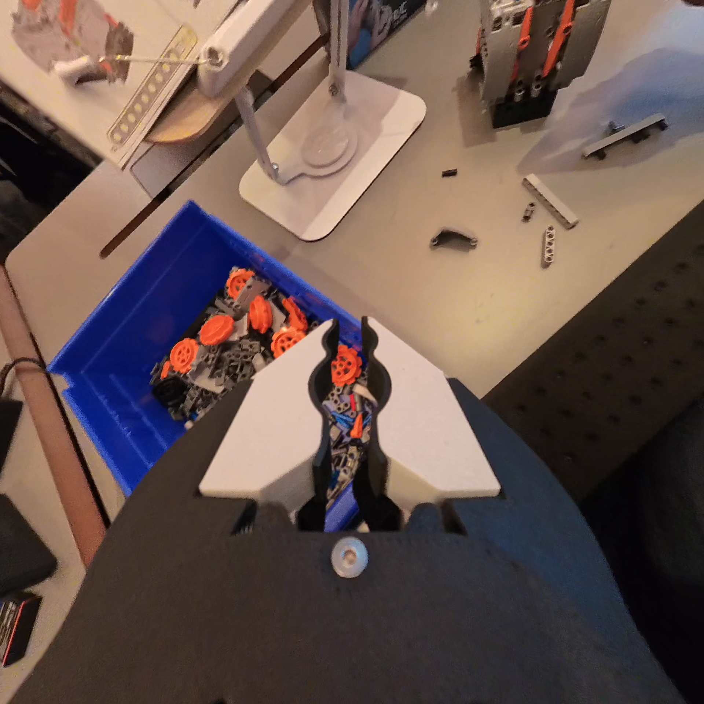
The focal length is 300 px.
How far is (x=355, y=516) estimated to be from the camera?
0.263 meters

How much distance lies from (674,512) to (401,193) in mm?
364

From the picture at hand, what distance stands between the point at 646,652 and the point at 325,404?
0.273 meters

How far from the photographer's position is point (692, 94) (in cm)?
28.7

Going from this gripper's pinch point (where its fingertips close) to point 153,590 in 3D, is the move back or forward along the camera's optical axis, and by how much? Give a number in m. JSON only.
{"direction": "back", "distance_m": 0.106}

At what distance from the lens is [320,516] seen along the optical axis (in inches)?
10.52

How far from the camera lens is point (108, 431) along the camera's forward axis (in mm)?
260

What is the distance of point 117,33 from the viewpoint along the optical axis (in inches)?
7.30

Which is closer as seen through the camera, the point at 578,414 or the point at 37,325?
the point at 578,414

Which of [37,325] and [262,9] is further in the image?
[37,325]

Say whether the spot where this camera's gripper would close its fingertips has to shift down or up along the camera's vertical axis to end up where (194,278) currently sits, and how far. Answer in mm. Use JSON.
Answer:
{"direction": "up", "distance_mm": 67}

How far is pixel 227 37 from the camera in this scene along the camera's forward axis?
0.641 ft

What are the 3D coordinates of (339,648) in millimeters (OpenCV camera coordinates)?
(-2, 40, 40)

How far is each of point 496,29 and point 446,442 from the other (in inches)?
14.41

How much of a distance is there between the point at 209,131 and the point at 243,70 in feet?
0.974

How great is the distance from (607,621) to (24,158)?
7.713ft

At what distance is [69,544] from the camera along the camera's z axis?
1.012 ft

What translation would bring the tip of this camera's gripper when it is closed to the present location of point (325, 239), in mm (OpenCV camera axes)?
(-32, -121, 205)

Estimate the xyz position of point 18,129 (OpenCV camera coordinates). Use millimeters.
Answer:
(-1545, -1029, 1367)

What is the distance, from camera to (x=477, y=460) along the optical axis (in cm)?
6.9

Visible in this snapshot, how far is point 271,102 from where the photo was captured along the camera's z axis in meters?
0.431

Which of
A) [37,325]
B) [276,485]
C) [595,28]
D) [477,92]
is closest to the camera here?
[276,485]

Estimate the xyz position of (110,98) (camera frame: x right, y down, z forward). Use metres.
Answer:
(-0.160, -0.168, 0.196)

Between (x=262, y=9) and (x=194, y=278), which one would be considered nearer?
(x=262, y=9)

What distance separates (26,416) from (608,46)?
79.6 cm

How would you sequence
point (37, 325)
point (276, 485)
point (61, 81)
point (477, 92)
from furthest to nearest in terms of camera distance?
point (37, 325), point (477, 92), point (61, 81), point (276, 485)

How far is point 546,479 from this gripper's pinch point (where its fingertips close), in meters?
0.106
